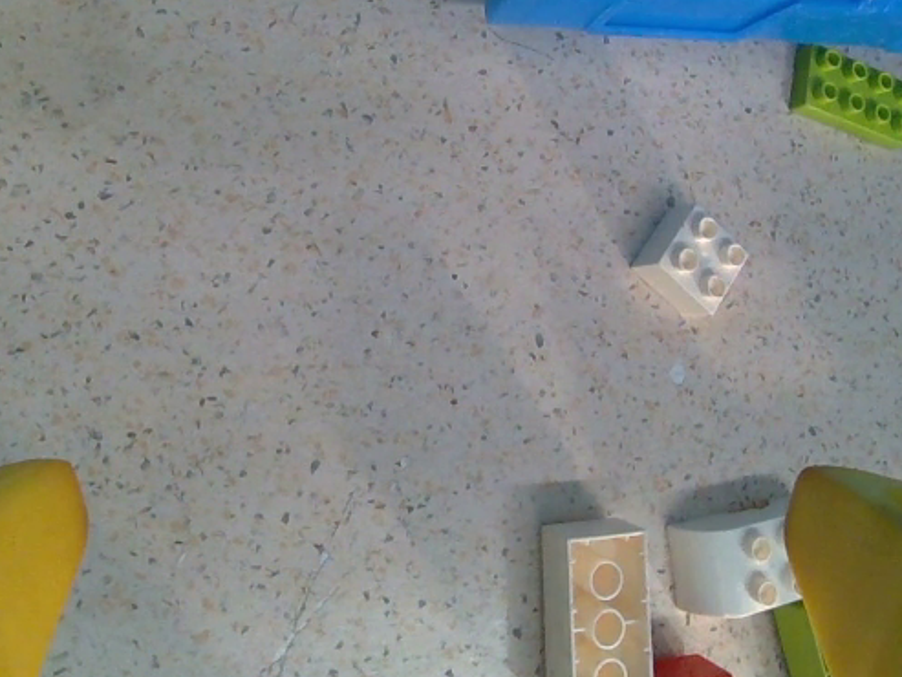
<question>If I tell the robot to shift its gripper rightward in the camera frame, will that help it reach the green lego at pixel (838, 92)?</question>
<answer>yes</answer>
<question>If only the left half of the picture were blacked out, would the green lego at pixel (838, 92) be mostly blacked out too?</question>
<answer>no</answer>
